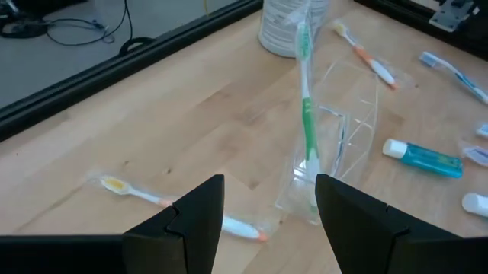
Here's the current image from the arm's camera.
If an object sitting exactly at the photo's centre swapped places with the small blue bottle at pixel (415, 156), which way would that object move, right or left?
Options: left | right
right
Swiping the small blue bottle at pixel (415, 156) away from the gripper: left or right, from the camera's view?
Options: left | right
right
